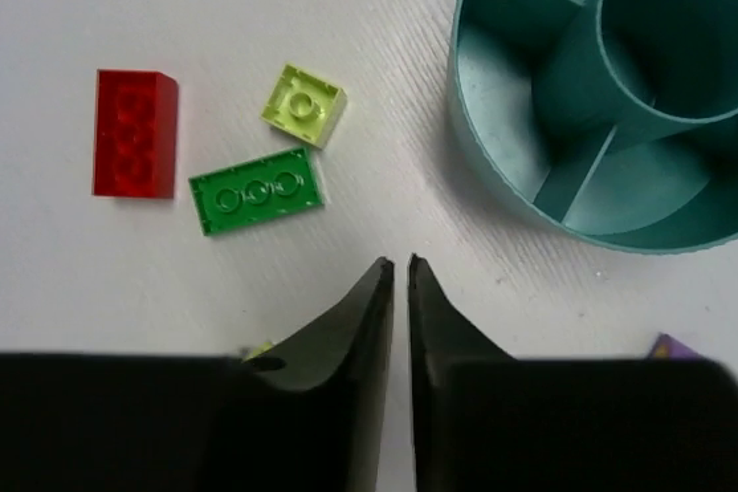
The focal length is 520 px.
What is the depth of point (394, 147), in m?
0.279
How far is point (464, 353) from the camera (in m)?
0.081
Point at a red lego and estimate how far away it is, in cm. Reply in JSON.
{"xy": [135, 101], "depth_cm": 26.0}
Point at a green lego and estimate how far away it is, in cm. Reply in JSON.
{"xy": [261, 190], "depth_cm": 27.3}
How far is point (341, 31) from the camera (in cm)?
27.9
